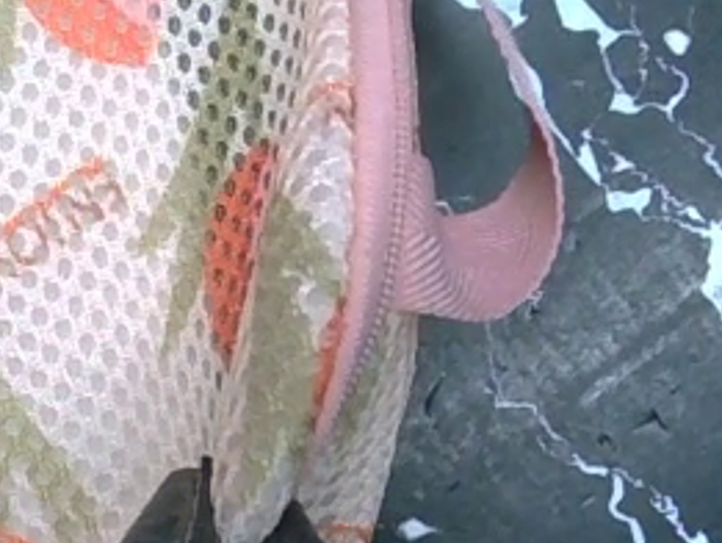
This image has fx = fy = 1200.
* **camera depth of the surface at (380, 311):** 13.9 cm
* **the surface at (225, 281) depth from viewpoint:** 15.1 cm
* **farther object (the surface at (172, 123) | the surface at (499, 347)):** The surface at (499, 347)
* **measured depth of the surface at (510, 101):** 21.4 cm
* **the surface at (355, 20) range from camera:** 14.1 cm
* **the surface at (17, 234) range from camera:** 15.1 cm
